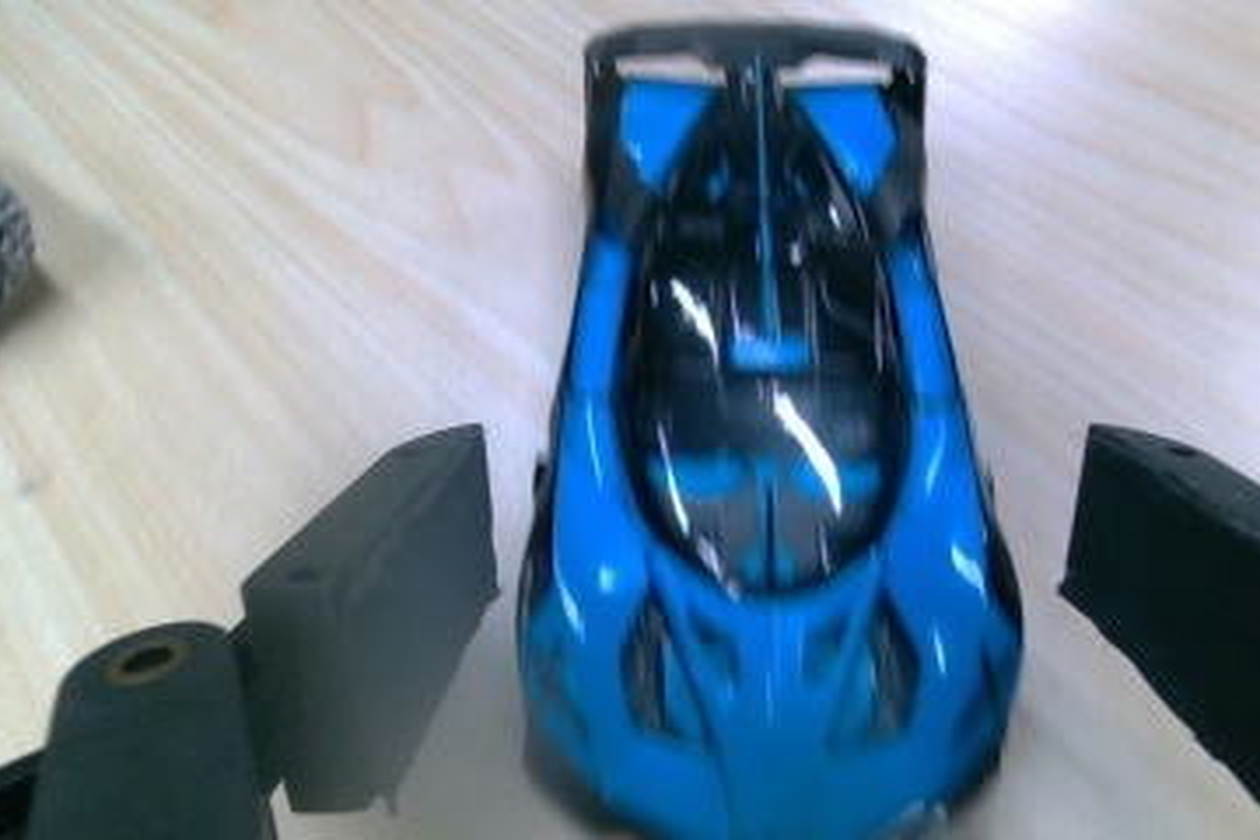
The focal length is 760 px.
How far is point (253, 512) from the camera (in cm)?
13.0
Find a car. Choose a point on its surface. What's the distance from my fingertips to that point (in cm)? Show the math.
Where the fingertips would meet: at (773, 463), depth ≈ 11.2 cm
Car: at (771, 614), depth ≈ 10.0 cm
Ahead = object depth - fingertip depth = 10.0 - 11.2 = -1.2 cm
Right of the fingertips ≈ -0.1 cm
Down from the fingertips ≈ 1.9 cm
Straight-line distance = sqrt(ahead^2 + right^2 + down^2) = sqrt((-1.2)^2 + (-0.1)^2 + 1.9^2) = 2.2 cm
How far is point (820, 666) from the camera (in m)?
0.10
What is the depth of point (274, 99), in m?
0.19
